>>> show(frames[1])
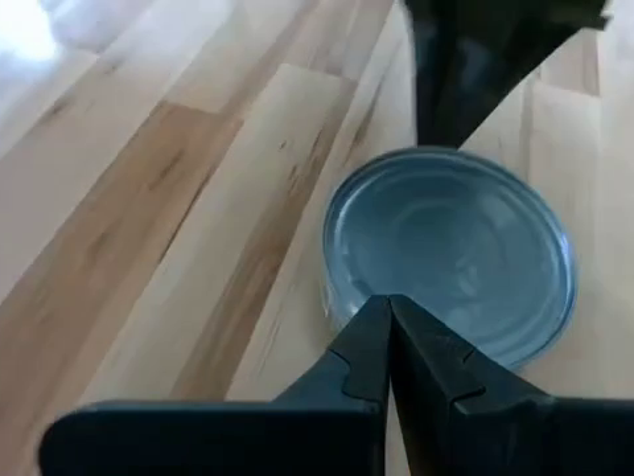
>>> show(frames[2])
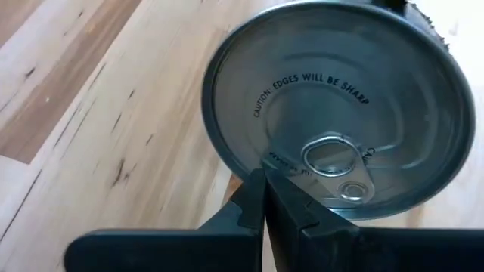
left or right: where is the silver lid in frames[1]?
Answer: Right.
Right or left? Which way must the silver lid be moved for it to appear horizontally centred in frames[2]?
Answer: Left.
